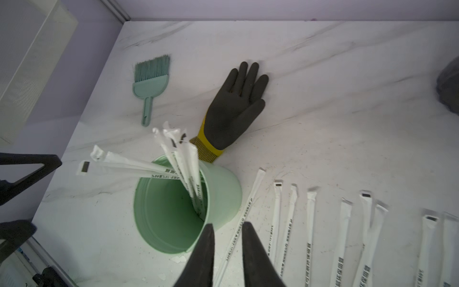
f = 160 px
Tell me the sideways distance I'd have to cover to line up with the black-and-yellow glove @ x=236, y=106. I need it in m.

right by 0.019

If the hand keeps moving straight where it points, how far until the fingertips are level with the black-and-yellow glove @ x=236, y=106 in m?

0.272

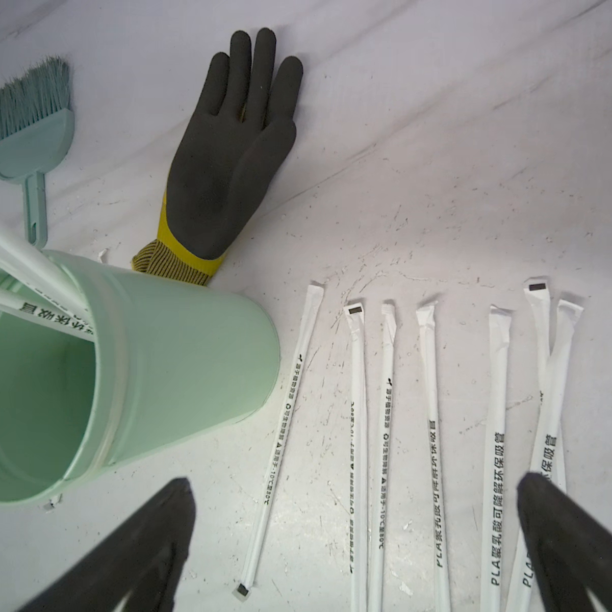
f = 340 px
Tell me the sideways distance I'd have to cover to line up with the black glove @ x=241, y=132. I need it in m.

left by 0.097

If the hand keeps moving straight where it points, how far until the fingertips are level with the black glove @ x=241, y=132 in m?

0.258

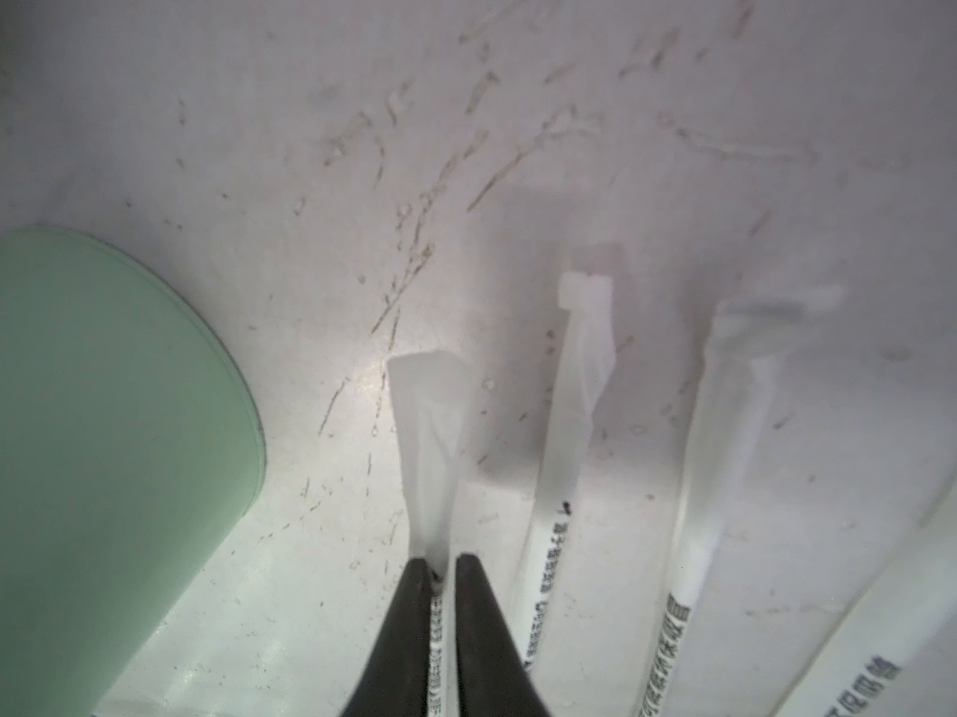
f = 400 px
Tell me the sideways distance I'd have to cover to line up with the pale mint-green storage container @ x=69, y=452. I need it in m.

left by 0.071

